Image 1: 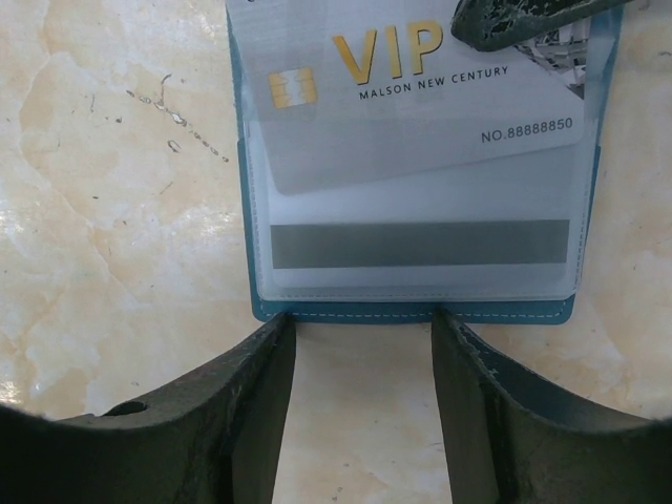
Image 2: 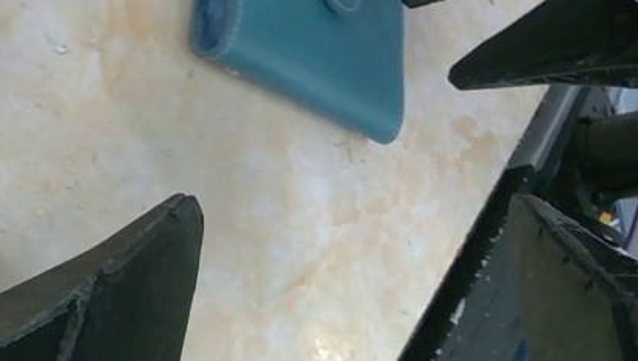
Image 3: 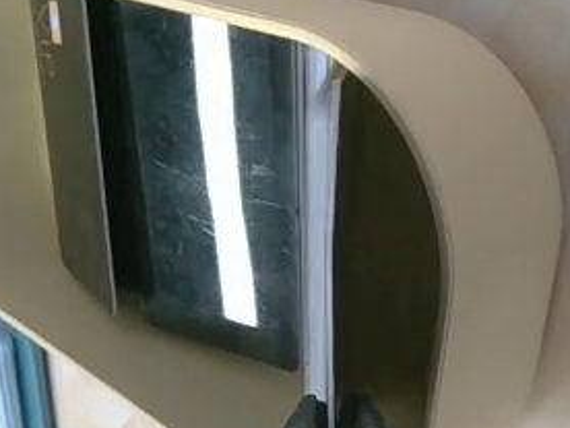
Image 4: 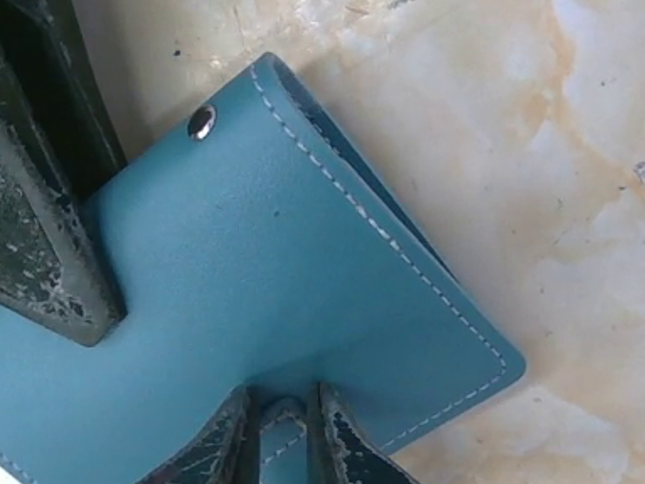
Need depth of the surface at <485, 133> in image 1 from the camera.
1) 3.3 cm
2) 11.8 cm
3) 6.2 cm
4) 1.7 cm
2) 11.8 cm
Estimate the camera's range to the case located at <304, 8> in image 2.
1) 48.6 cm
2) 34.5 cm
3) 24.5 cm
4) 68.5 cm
3) 24.5 cm
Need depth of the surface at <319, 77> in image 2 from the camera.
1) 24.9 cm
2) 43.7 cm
1) 24.9 cm
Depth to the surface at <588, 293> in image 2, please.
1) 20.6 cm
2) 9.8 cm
2) 9.8 cm
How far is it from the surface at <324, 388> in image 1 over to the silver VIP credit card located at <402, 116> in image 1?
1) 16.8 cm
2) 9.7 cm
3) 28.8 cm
2) 9.7 cm
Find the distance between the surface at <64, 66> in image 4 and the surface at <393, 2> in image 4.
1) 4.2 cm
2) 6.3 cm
2) 6.3 cm
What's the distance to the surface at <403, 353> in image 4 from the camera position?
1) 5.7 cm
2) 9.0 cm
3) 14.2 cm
3) 14.2 cm
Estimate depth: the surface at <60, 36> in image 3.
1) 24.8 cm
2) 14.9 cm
1) 24.8 cm
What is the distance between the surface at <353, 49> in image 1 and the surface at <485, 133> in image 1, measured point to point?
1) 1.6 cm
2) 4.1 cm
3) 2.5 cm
2) 4.1 cm
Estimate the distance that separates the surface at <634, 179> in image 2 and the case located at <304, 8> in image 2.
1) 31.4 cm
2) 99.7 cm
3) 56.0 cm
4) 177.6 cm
1) 31.4 cm
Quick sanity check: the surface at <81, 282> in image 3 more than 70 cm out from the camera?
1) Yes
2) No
2) No
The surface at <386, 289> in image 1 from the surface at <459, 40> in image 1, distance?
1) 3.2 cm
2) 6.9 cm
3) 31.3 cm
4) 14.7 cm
2) 6.9 cm
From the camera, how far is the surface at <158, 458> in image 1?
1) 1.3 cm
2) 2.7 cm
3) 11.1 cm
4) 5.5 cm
4) 5.5 cm
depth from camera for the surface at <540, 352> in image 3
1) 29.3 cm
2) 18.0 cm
2) 18.0 cm
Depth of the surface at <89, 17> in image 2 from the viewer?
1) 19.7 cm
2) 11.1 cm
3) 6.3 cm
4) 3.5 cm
1) 19.7 cm
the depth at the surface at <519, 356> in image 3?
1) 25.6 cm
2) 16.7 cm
2) 16.7 cm
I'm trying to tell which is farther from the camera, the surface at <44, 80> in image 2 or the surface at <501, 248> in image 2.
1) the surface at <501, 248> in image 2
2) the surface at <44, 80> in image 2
1) the surface at <501, 248> in image 2
